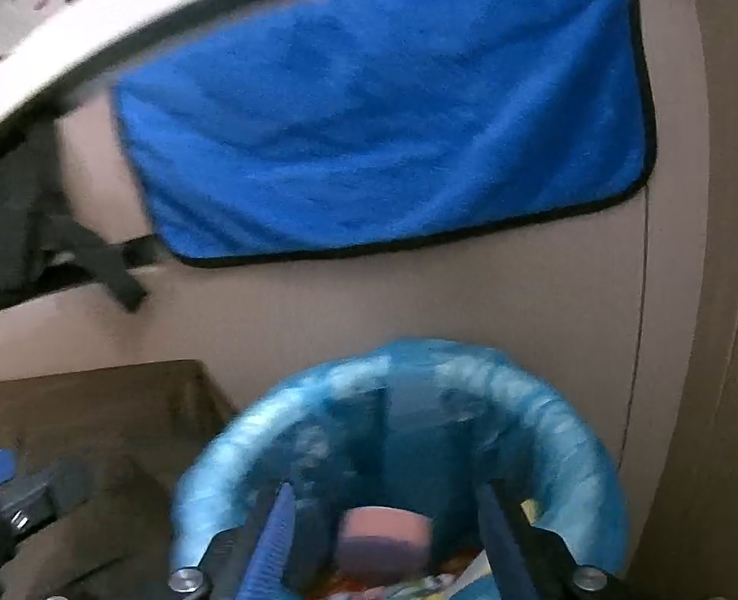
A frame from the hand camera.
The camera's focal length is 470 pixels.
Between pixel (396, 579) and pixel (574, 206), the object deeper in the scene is pixel (396, 579).
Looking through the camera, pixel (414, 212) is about 28.7 centimeters away.
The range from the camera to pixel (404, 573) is 31.1 centimeters.
